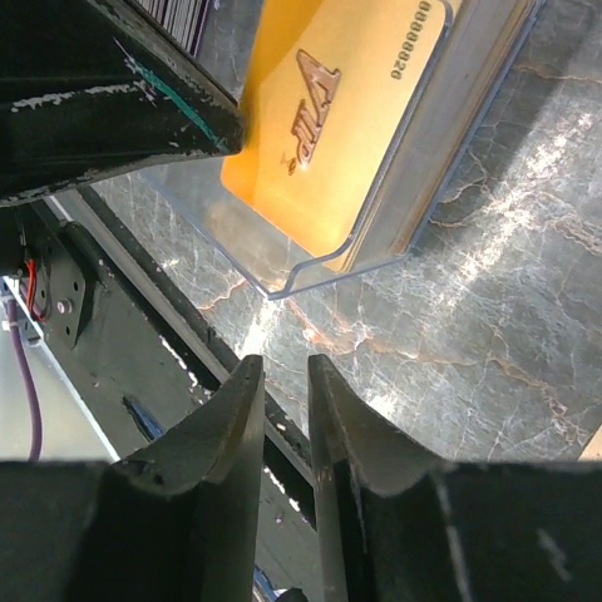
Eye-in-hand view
the gold credit card located at (343, 50) ahead of fingertips along the gripper's pointing direction: 6 cm.
required lateral move for the gold credit card located at (343, 50): Right.
